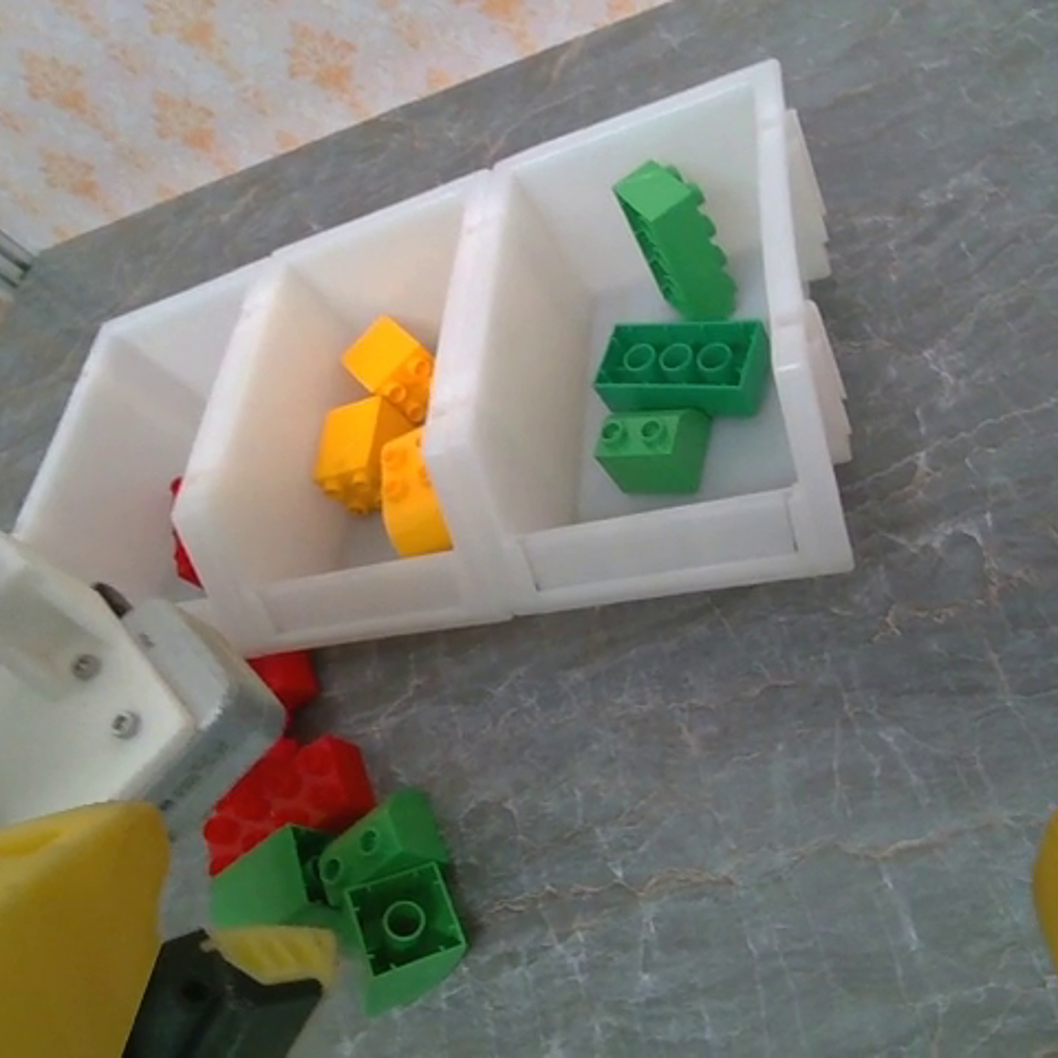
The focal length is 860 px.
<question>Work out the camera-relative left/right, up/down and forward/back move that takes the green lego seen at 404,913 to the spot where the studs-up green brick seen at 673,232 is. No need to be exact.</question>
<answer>Right: 91 mm / up: 235 mm / forward: 41 mm</answer>
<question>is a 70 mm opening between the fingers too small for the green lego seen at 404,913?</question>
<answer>No</answer>
